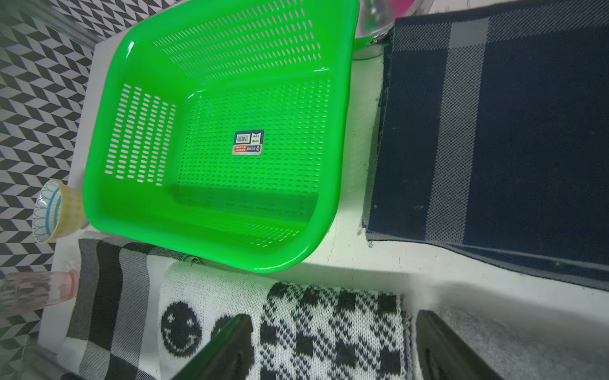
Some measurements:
| end effector to the cloth seen at (491, 180) axial | 103 millimetres |
| claw tip to the basket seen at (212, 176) distance | 296 millimetres |
| lateral correction for the cloth seen at (491, 180) | right |
| up-down alignment to the cloth seen at (491, 180), tool frame | up by 17 millimetres |
